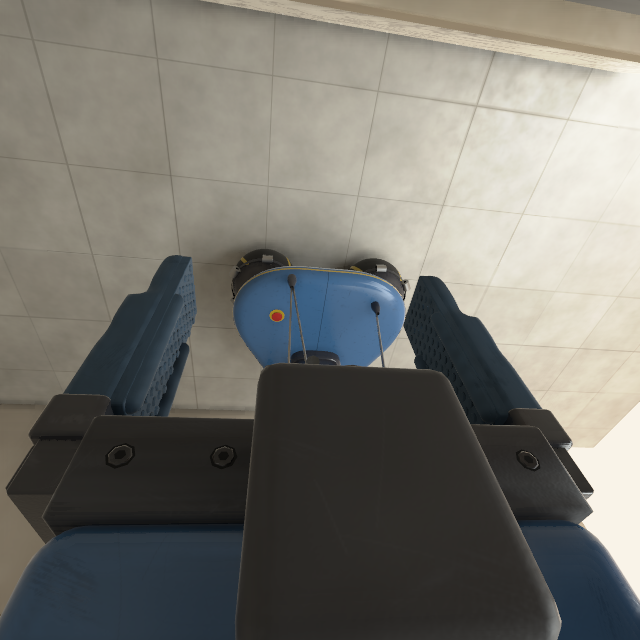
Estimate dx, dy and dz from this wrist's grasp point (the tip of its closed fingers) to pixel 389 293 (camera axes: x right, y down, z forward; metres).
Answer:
(0.223, -0.071, 0.964)

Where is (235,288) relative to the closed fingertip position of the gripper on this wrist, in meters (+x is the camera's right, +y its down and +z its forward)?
(-0.273, -0.092, 1.022)

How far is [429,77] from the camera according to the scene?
1008mm

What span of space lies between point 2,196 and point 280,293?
0.929m

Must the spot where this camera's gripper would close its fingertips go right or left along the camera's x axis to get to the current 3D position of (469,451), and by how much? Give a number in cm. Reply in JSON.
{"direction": "right", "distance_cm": 2.5}

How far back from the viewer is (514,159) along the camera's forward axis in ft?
3.804

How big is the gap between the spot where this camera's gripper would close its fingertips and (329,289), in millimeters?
941

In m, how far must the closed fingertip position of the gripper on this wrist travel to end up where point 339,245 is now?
1.176

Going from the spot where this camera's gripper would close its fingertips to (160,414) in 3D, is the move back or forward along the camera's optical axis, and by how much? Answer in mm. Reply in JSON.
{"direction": "back", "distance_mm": 49}

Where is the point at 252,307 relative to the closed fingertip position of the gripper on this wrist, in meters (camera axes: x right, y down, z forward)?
(-0.204, -0.027, 0.958)

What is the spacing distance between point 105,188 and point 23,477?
4.291ft

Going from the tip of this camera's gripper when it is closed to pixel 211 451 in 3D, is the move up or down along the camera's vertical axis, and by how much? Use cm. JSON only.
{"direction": "down", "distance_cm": 3.6}

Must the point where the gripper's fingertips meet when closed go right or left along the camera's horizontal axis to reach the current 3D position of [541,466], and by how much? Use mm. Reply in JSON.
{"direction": "right", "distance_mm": 51}

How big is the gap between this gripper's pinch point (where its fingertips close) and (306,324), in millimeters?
1014

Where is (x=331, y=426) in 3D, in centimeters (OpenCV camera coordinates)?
(0.2, 1.4, 4.8)

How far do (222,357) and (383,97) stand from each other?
1.162 meters

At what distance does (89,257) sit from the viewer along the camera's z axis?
4.156 feet

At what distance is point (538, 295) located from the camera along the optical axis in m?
1.502

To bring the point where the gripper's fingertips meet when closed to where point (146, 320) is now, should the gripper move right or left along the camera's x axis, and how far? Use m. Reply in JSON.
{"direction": "left", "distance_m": 0.046}

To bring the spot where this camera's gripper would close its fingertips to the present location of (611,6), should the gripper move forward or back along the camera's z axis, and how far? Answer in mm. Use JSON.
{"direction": "forward", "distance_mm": 44}
